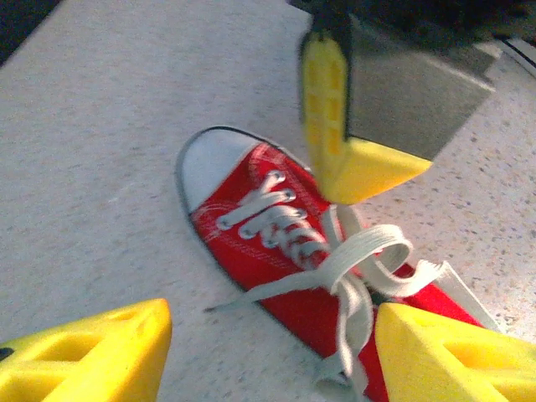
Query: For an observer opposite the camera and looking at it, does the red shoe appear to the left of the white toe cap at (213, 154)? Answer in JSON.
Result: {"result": "yes"}
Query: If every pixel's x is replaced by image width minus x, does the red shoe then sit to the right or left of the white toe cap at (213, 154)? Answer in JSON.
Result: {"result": "left"}
